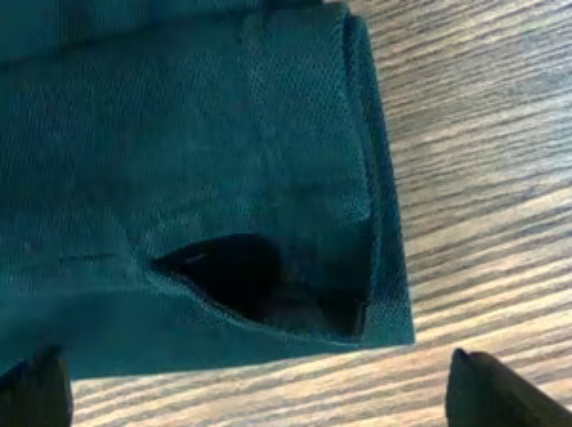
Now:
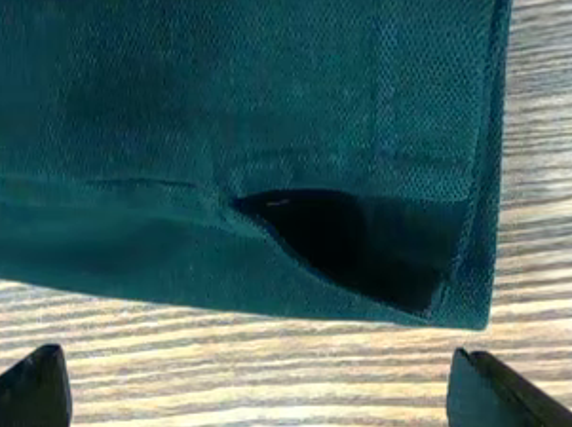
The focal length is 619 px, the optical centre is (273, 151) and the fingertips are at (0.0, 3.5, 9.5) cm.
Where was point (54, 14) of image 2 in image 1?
out of view
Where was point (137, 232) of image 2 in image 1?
[69, 311]
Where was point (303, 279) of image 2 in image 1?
[232, 328]
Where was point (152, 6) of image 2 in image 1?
[38, 92]
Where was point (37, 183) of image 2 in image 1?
out of view
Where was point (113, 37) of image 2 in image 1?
[6, 128]
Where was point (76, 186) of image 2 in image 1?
[1, 279]
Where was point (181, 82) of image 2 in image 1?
[80, 159]
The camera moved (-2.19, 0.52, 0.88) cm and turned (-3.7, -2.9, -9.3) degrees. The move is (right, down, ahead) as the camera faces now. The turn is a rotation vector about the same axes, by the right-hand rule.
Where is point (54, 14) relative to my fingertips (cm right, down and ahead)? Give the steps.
In image 1: out of view, so can't triangulate
Depth ≈ 13.6 cm
Right of the camera = (x - centre x) · depth / focal length = (54 - 273) · 13.6 / 619 = -4.8 cm
Down from the camera = (y - centre y) · depth / focal length = (14 - 151) · 13.6 / 619 = -3.0 cm
Offset = (right, down, depth) - fingertips = (-4.8, -3.0, 13.6) - (0.0, 3.5, 9.5) = (-4.8, -6.5, 4.1) cm
If I closed now, would that point be between the fingertips? no
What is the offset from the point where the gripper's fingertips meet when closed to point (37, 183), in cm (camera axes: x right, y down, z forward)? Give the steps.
In image 1: out of view, so can't triangulate
Depth ≈ 14.6 cm
Right of the camera = (x - centre x) · depth / focal length = (37 - 273) · 14.6 / 619 = -5.6 cm
Down from the camera = (y - centre y) · depth / focal length = (183 - 151) · 14.6 / 619 = 0.8 cm
Offset = (right, down, depth) - fingertips = (-5.6, 0.8, 14.6) - (0.0, 3.5, 9.5) = (-5.6, -2.7, 5.1) cm
If I closed now, would that point be between the fingertips? no
